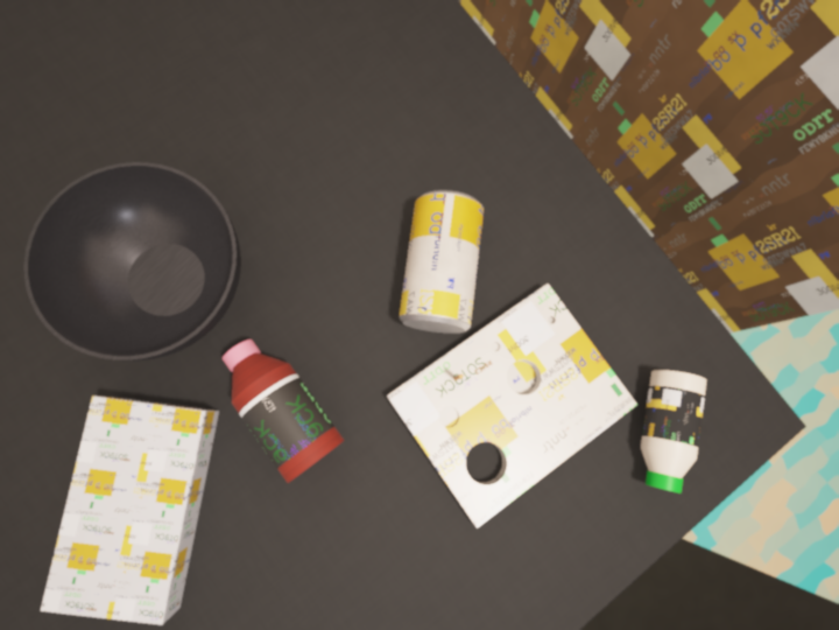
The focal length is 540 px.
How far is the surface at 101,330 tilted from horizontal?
~53°

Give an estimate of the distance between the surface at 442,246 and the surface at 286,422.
~20.2 centimetres

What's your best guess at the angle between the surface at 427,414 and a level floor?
~0°

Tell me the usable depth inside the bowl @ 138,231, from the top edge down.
~7.3 centimetres

